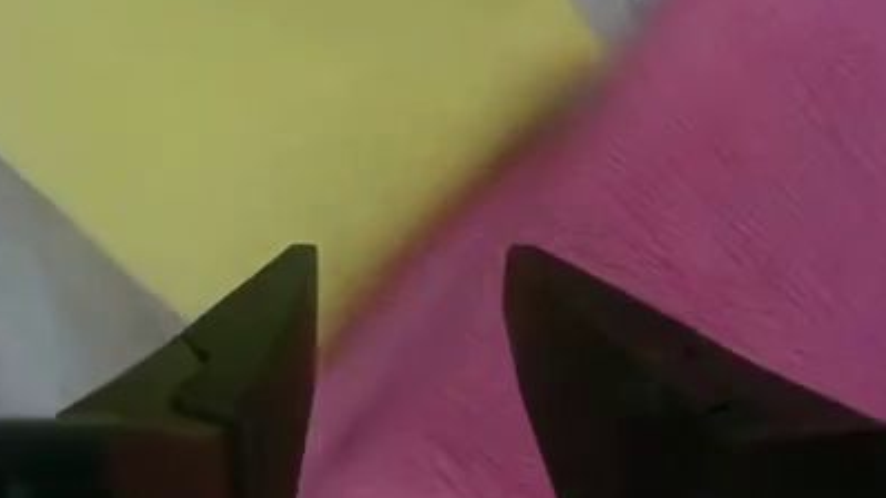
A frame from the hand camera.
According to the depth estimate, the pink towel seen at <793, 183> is 130 millimeters from the camera.
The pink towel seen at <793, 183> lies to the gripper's right.
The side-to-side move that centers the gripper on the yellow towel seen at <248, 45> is 32 millimeters left.
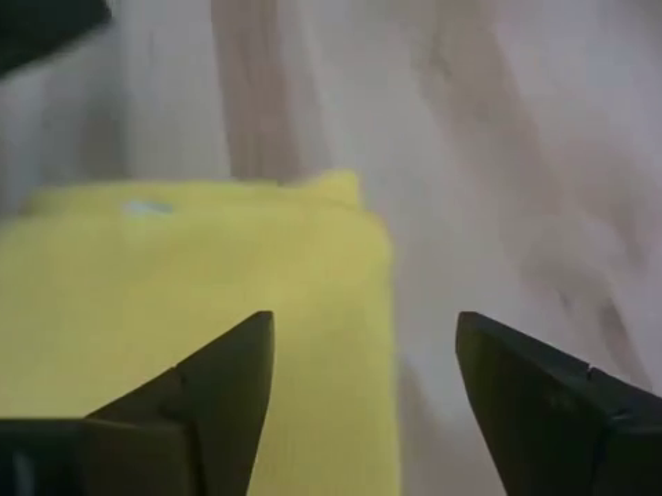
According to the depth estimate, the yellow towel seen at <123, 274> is 150 millimeters from the camera.
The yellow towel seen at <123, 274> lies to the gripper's left.
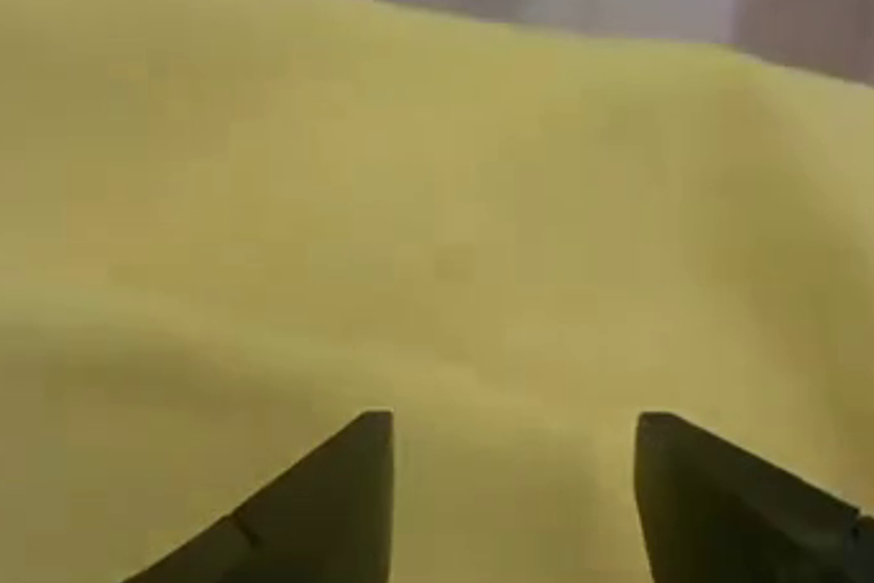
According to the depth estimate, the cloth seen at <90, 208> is 149 millimeters from the camera.
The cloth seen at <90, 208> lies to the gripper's left.
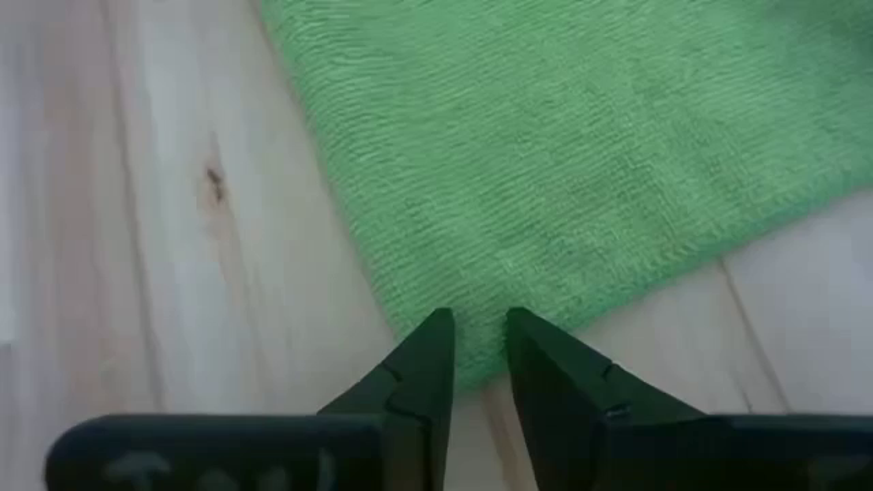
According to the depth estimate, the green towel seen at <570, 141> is 122 millimeters from the camera.
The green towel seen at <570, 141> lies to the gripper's right.
